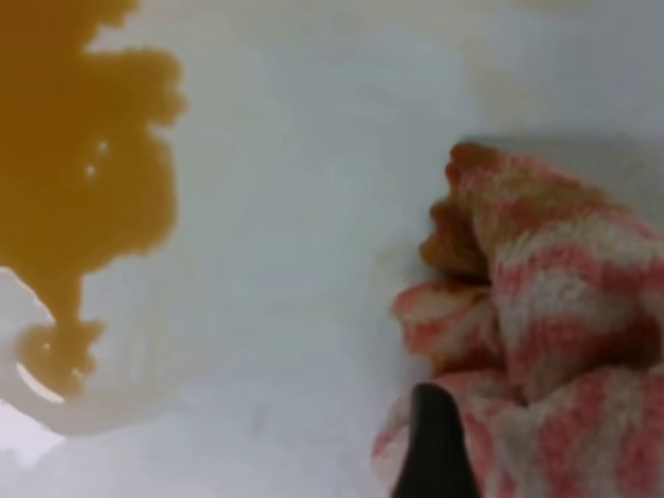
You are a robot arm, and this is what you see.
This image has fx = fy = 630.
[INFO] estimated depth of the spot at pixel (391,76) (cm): 17
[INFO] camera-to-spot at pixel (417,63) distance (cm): 17
